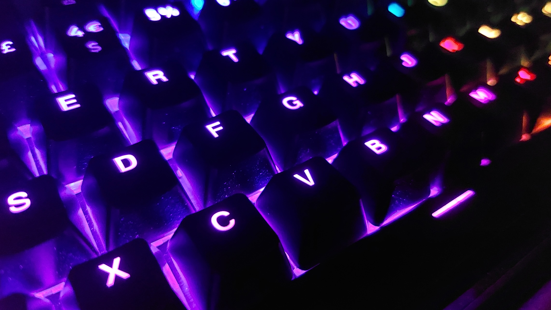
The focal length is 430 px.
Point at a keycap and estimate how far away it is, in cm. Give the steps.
Pixel: (123, 281)
Edges: (69, 278), (168, 283)
Size in pixels = sqrt((168 - 69)^2 + (283 - 278)^2) = 99 px
Physical size ≈ 1.5 cm
Depth = focal length * physical size / size in pixels = 430 * 1.5 / 99 = 6.5 cm
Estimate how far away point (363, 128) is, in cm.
9.2
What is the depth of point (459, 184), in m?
0.09
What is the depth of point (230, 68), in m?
0.09
